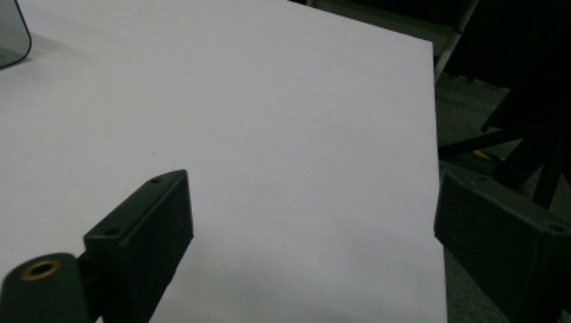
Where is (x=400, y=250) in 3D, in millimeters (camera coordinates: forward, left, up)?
(143, -55, -42)

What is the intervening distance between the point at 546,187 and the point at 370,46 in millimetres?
1081

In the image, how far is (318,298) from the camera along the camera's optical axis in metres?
0.120

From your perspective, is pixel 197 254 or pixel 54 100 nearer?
pixel 197 254

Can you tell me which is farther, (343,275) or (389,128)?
(389,128)

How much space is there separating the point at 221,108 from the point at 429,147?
0.147 meters

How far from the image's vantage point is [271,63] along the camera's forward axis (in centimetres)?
26.9

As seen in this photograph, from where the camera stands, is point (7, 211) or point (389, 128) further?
point (389, 128)

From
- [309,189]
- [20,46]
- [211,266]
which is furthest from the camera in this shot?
[20,46]

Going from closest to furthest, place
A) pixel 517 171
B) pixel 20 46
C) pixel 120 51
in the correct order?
pixel 20 46 → pixel 120 51 → pixel 517 171

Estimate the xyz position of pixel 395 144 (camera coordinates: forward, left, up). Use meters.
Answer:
(0.207, -0.075, 0.011)

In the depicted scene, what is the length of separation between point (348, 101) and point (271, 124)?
0.075 metres

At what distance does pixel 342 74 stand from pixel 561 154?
3.852 feet

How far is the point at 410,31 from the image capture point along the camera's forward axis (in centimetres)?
156.6

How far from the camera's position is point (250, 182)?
0.160 meters

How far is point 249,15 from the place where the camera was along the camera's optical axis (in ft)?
1.154

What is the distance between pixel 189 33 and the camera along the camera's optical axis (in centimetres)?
28.7

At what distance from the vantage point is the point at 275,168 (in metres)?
0.171

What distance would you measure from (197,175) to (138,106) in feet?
0.241

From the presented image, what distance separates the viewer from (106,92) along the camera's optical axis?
0.198 m

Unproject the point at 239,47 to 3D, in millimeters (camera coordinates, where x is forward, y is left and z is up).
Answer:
(282, 43, 106)

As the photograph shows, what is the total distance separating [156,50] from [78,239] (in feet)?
0.595

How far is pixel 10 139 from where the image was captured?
15.5 centimetres
